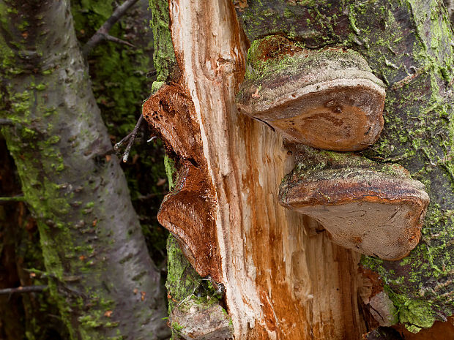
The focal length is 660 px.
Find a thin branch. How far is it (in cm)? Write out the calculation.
Pixel: (129, 139)
Edges: (123, 161), (142, 115)
Size in pixels = sqrt((142 - 123)**2 + (161 - 115)**2) = 50 px
True size ~ 3.4 cm
Depth = focal length * true size / size in pixels = 660 * 3.4 / 50 = 44.9 cm
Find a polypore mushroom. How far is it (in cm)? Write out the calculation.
Pixel: (358, 202)
Edges: (289, 173), (419, 227)
Size in pixels = sqrt((419 - 289)**2 + (227 - 173)**2) = 141 px
True size ~ 8.1 cm
Depth = focal length * true size / size in pixels = 660 * 8.1 / 141 = 37.9 cm
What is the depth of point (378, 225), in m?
0.382
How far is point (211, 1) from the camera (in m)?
0.418
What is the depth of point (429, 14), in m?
0.386
